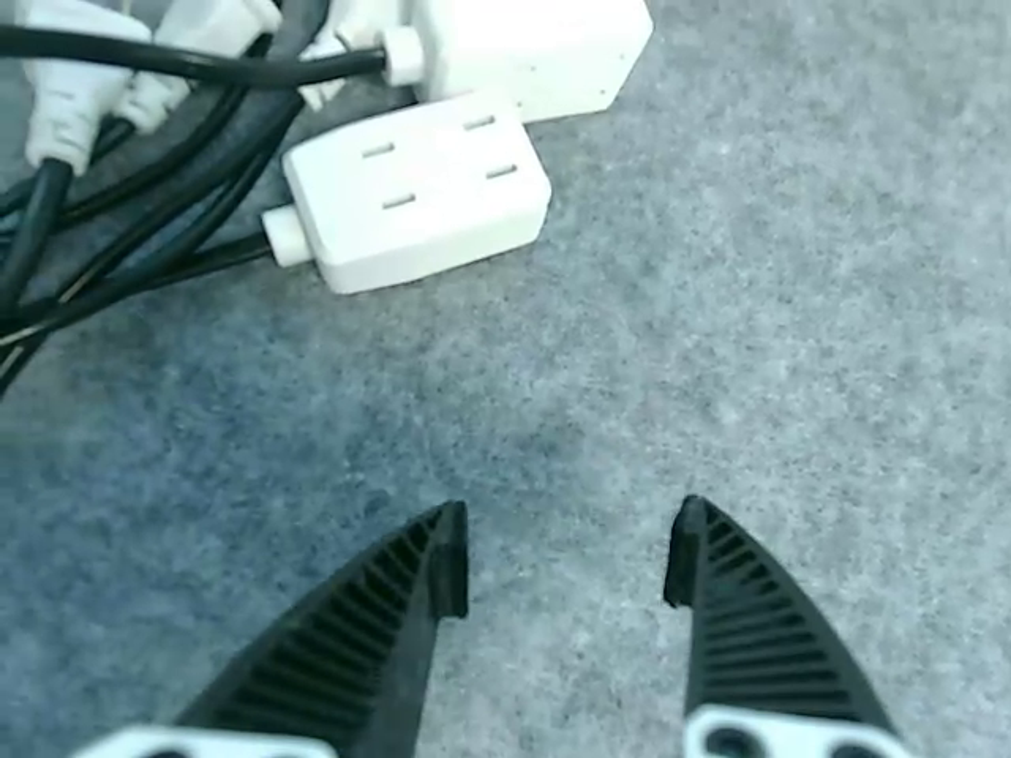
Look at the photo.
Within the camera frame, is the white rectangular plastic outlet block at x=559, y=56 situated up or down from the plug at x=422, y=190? up
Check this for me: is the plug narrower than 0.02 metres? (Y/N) N
